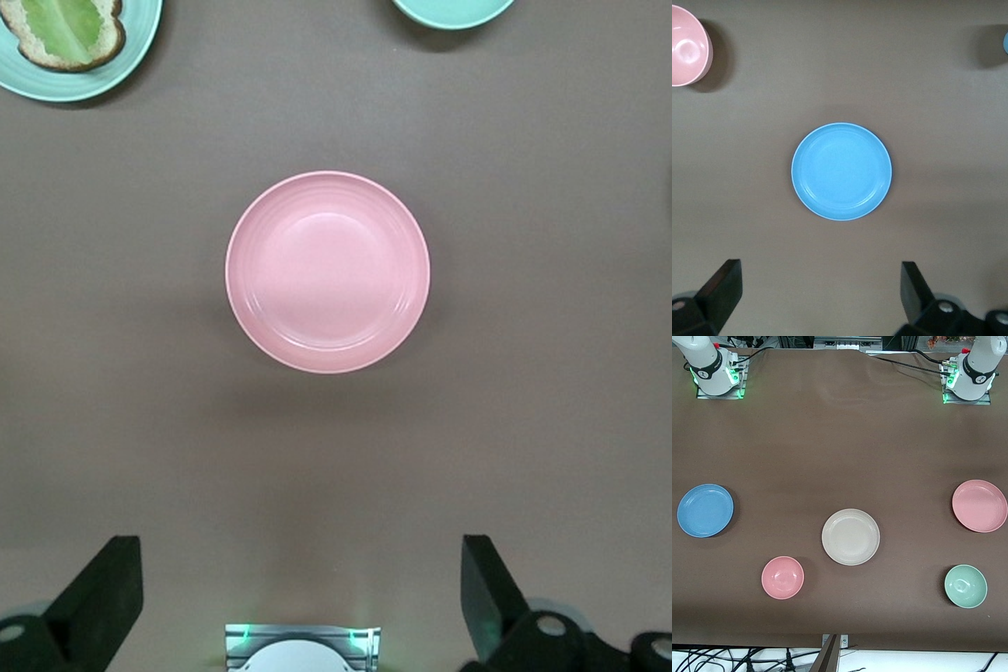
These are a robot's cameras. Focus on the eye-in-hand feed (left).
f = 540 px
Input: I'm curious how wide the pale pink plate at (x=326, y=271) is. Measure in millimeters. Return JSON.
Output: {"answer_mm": 198}
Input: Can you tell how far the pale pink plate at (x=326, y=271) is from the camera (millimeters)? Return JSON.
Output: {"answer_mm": 548}
